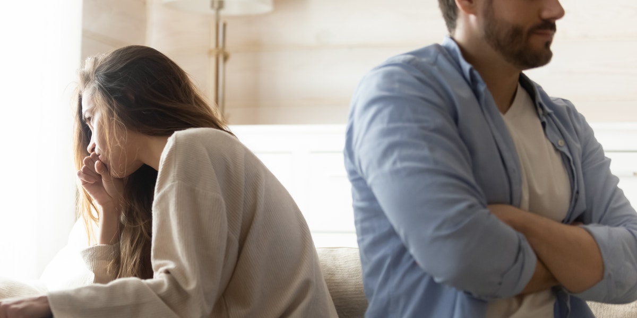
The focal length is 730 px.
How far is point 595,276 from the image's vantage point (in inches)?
42.6

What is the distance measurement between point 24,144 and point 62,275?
3.77ft

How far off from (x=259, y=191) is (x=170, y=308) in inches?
10.0

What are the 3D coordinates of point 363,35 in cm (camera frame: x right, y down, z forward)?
(20, -55, 326)

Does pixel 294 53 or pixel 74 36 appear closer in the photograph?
pixel 74 36

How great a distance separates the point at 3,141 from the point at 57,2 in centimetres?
57

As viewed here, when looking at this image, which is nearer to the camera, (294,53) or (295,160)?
(295,160)

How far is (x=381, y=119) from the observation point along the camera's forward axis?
1.05 m

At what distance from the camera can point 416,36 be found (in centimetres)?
321

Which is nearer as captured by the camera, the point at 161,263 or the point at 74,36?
the point at 161,263

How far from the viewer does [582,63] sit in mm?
3059

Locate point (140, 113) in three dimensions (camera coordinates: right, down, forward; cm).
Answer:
(-35, -9, 145)

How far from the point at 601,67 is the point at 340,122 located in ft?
3.73

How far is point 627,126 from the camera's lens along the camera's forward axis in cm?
246

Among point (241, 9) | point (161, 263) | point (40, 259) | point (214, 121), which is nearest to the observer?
point (161, 263)

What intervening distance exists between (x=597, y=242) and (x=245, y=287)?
1.80ft

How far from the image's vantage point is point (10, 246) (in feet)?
8.30

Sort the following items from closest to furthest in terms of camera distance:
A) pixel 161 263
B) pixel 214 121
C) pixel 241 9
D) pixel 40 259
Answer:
pixel 161 263 → pixel 214 121 → pixel 40 259 → pixel 241 9

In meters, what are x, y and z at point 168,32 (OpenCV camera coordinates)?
(-0.72, -0.61, 3.51)

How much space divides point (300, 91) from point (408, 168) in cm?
238

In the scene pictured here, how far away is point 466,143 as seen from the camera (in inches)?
43.3

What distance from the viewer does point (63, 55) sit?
9.06 feet

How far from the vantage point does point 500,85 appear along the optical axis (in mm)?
1242
